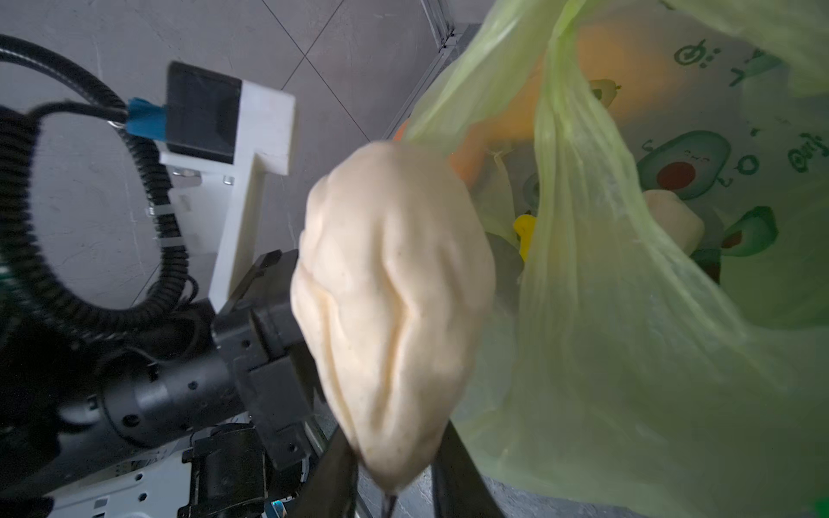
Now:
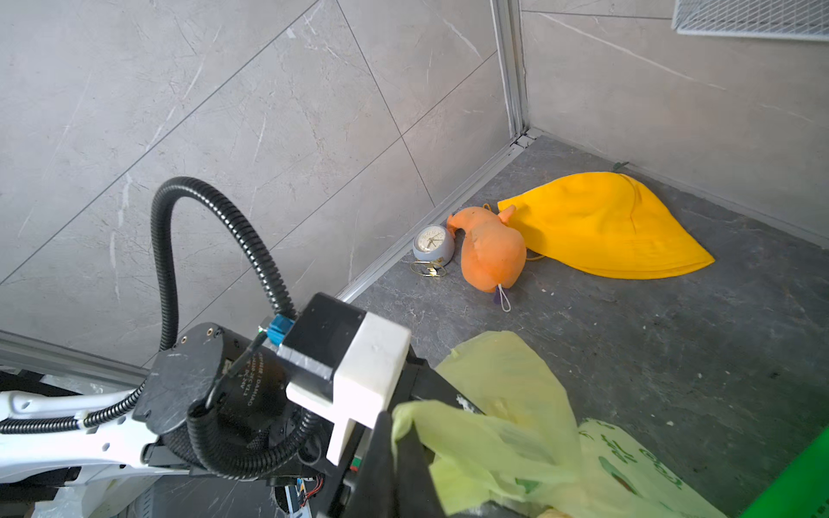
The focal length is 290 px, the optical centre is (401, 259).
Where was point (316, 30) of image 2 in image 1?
out of view
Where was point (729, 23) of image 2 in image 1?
out of view
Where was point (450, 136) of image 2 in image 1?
[366, 51]
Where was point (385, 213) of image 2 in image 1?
[316, 163]
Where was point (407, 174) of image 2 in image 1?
[328, 108]
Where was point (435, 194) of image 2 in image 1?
[369, 130]
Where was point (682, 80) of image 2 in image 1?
out of view
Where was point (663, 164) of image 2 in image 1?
out of view
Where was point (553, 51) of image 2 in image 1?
out of view
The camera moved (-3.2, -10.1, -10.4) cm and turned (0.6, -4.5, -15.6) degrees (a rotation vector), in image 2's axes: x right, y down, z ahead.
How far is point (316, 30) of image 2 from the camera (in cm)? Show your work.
Match in image 1: out of view, so can't triangulate
Depth ≈ 44.0 cm
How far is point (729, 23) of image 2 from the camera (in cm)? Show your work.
Match in image 1: out of view, so can't triangulate
Depth ≈ 25.5 cm
